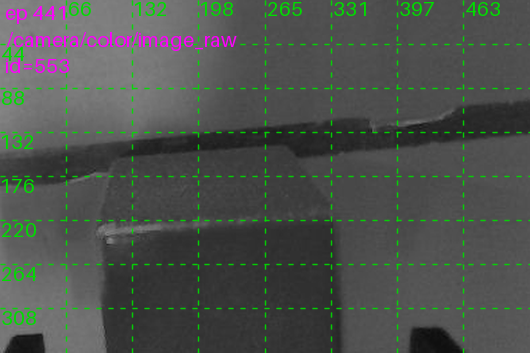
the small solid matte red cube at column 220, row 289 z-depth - 12.5 cm
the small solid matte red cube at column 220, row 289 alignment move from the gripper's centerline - 0.3 cm to the left / 2.8 cm up
